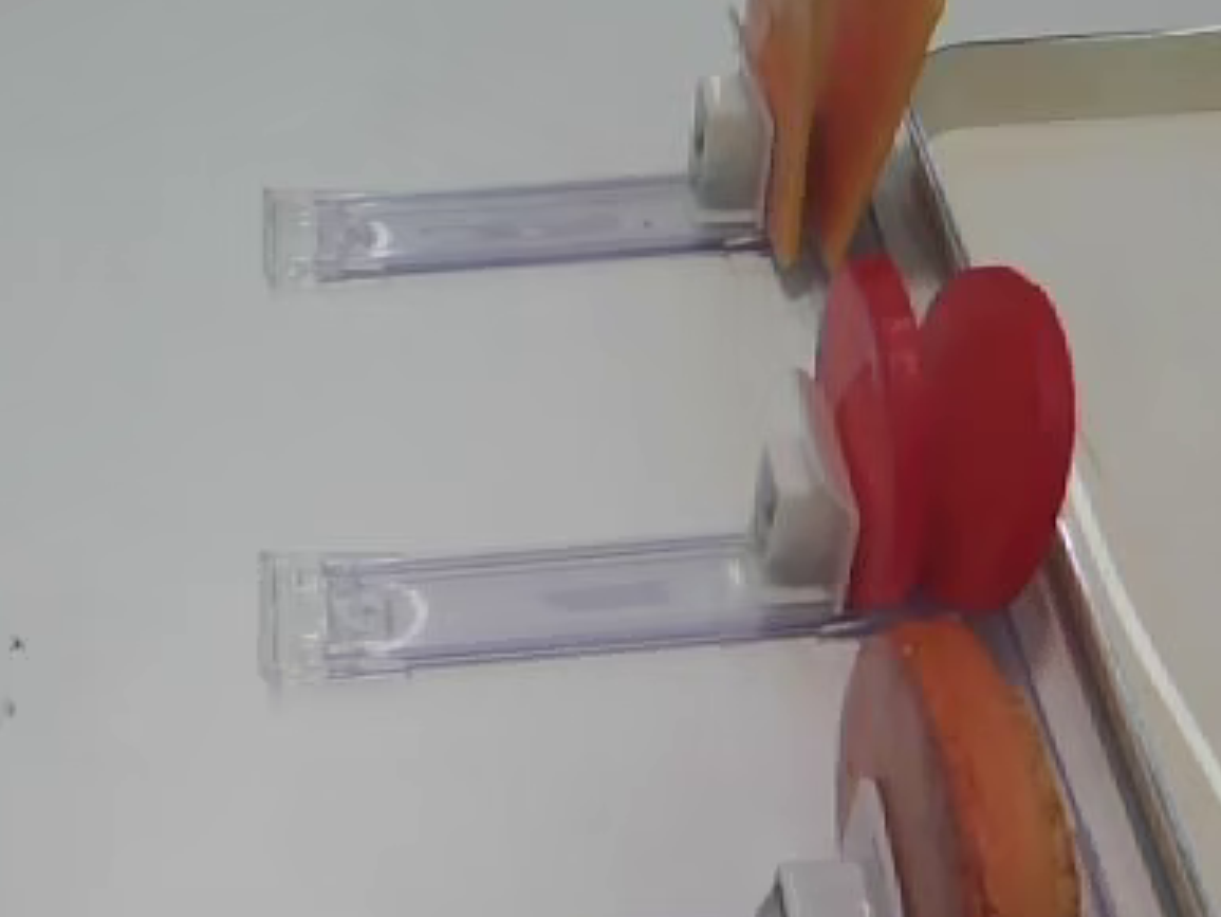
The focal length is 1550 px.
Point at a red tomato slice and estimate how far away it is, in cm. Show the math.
Position in the image: (994, 347)
Endpoints: (999, 268), (999, 607)
Span in the image = 607 − 268 = 339 px
Physical span ≈ 7.7 cm
Depth = focal length × physical span ÷ span in the image = 1550 × 7.7 ÷ 339 = 35.2 cm
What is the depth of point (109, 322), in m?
0.460
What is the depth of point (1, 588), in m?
0.401
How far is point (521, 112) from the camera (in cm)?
51.7
